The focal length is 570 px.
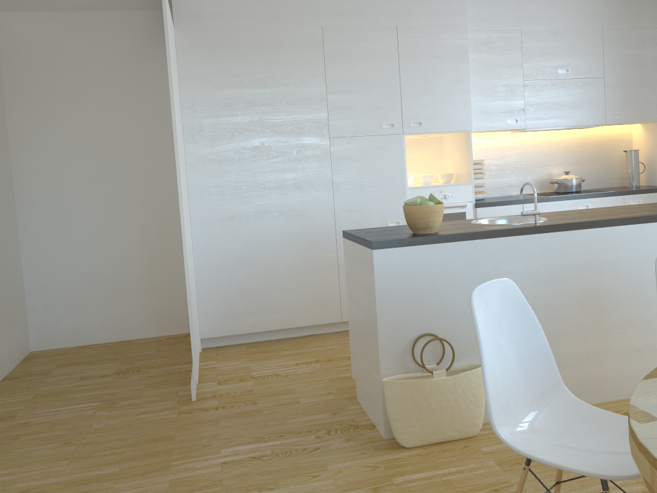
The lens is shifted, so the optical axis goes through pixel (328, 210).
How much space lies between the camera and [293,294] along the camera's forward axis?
4408 millimetres

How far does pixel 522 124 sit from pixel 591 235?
228 cm

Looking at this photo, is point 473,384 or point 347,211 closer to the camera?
point 473,384

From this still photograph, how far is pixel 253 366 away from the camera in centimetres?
388

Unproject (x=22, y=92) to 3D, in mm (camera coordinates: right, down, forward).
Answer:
(-2417, -937, 4489)

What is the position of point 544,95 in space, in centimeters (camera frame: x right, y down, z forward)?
(190, -101, 499)

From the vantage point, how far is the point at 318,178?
440 centimetres

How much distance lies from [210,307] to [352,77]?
2.07m

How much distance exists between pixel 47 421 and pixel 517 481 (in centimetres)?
250

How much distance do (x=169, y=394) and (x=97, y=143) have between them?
222cm

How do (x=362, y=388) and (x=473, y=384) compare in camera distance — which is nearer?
(x=473, y=384)

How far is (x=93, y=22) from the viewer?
4.57 m

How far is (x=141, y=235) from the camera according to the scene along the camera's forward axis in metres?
4.73

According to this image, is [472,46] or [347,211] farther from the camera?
[472,46]

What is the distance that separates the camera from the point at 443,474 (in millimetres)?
2362

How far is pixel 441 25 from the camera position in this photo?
14.9ft

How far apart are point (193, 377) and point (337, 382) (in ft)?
2.86

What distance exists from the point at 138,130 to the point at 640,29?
4532mm

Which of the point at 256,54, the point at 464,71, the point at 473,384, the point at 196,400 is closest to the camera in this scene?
the point at 473,384

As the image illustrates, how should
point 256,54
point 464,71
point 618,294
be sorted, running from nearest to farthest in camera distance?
point 618,294, point 256,54, point 464,71

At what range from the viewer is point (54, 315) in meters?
4.62

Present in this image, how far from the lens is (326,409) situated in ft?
10.1

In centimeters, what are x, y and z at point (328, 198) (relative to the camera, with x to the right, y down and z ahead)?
(0, -9, 443)
